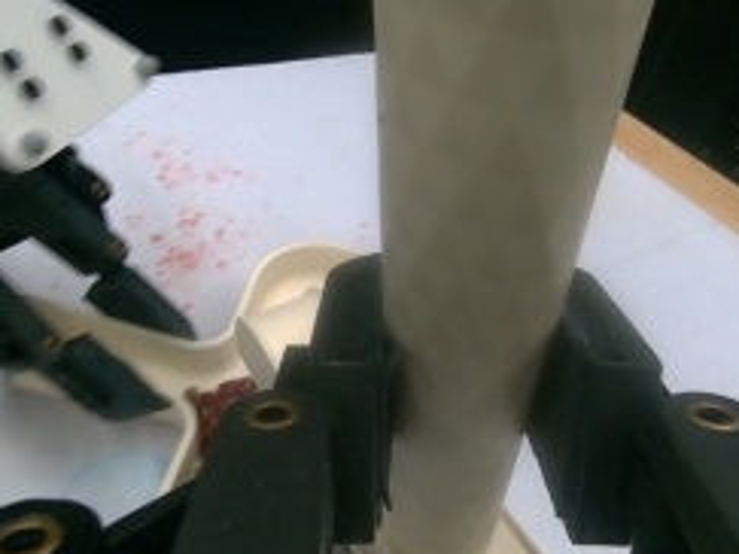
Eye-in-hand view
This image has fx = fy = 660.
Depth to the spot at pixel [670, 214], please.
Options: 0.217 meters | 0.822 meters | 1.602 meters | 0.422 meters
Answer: 0.422 meters
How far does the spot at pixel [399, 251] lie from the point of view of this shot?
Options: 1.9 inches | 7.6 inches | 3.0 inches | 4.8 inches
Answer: 3.0 inches
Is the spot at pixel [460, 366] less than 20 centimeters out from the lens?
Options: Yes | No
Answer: Yes
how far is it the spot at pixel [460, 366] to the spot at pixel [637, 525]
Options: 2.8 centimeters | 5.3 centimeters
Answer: 2.8 centimeters
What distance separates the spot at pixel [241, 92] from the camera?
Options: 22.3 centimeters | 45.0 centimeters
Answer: 45.0 centimeters
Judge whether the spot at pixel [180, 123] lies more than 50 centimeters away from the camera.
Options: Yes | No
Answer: No
